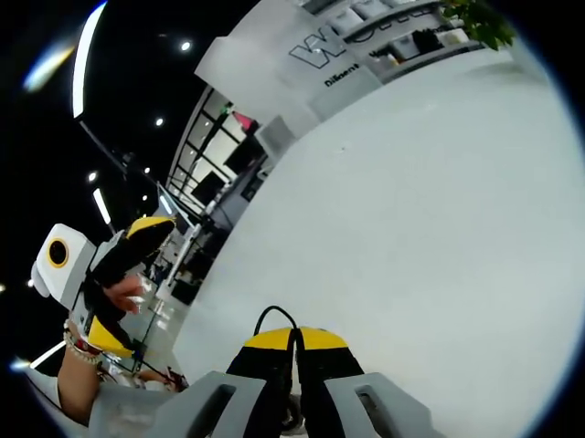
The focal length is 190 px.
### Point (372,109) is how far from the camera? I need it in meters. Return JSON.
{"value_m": 0.50}

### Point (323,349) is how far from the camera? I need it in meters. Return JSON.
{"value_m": 0.07}

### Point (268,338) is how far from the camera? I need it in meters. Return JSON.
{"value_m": 0.08}

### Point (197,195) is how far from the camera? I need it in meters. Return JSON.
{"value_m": 2.49}

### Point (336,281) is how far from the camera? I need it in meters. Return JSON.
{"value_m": 0.20}

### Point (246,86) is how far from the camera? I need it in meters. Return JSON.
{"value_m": 1.86}

